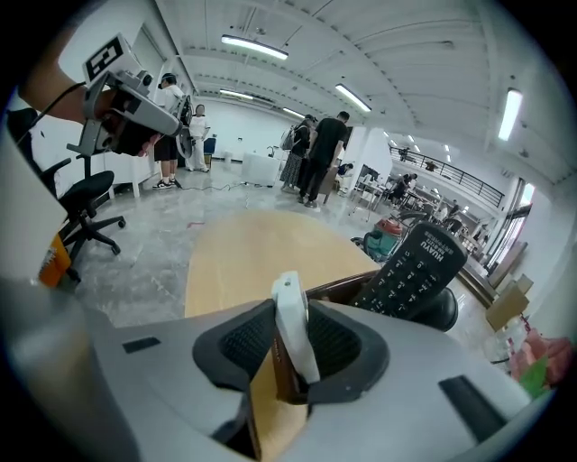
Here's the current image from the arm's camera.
Question: Camera-to-point [207, 179] range?
Answer: Looks like 7.6 ft.

Question: Now determine: point [313, 244] or point [369, 144], which is farther from the camera?
Answer: Point [369, 144] is deeper.

Question: Tell me if point [378, 128] is farther away than point [288, 145].
Answer: yes

Question: Tell me the distance from the viewpoint to point [270, 188].
Answer: I'd estimate 8.9 ft.

Question: how far point [207, 179] from point [288, 145]
Answer: About 5.4 ft.

